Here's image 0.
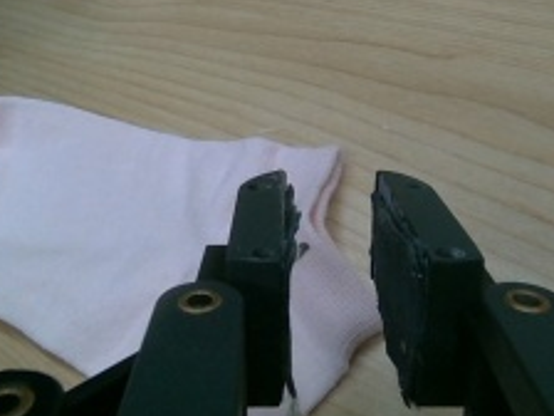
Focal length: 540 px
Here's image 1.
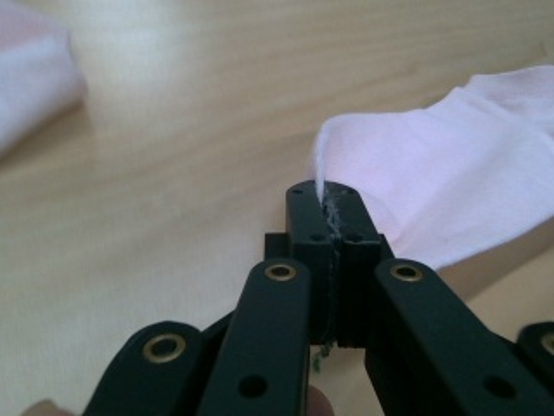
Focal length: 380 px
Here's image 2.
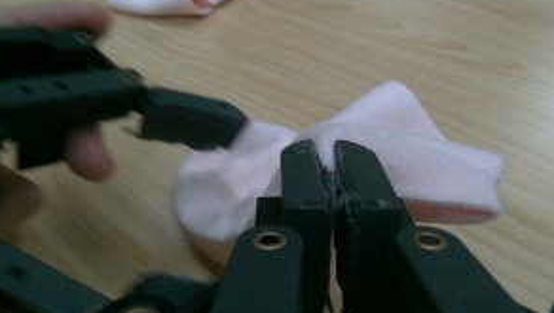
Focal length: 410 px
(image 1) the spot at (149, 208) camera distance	13 cm
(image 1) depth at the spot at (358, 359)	12 cm
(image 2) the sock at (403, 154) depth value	12 cm
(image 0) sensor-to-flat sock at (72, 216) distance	19 cm
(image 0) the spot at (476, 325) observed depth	7 cm
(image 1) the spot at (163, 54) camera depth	18 cm
